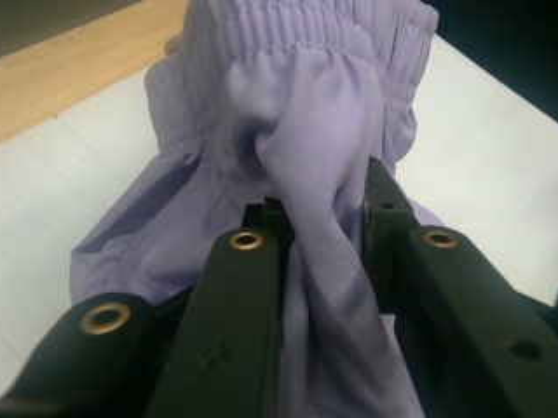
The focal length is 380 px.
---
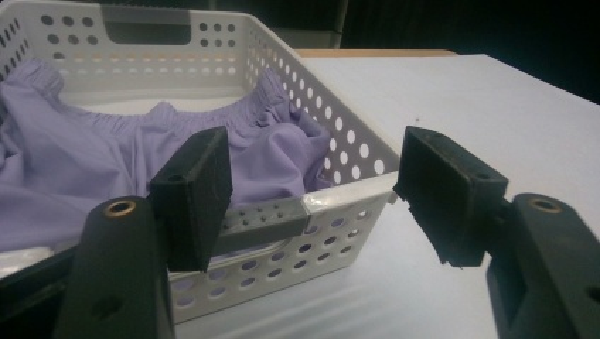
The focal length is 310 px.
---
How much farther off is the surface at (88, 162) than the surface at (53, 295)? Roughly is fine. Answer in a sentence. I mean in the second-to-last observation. It's 0.05 m deeper.
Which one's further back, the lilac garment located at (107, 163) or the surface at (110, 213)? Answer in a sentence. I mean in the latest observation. My answer is the lilac garment located at (107, 163).
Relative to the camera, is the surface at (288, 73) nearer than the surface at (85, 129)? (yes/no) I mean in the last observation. no
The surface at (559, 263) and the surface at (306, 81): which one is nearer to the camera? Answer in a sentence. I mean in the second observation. The nearer one is the surface at (559, 263).
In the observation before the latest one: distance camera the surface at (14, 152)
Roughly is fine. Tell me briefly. Somewhere near 0.30 m.
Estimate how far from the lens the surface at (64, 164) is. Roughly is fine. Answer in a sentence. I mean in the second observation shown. I'd estimate 0.16 m.
